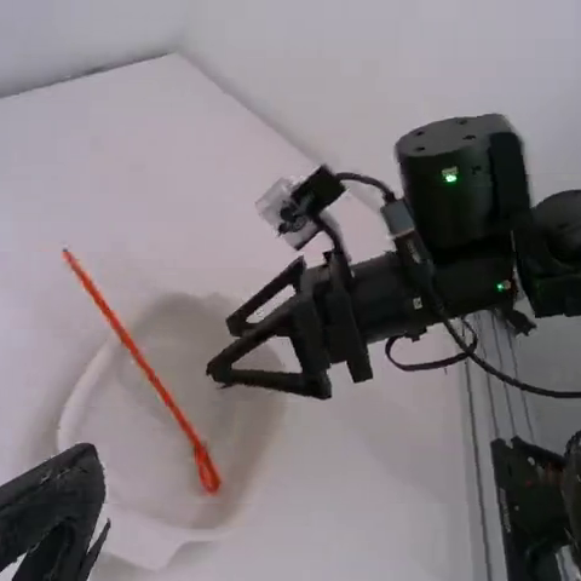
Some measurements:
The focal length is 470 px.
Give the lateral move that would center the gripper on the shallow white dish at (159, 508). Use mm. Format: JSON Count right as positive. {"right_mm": -120}
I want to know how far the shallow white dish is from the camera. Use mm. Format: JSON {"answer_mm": 323}
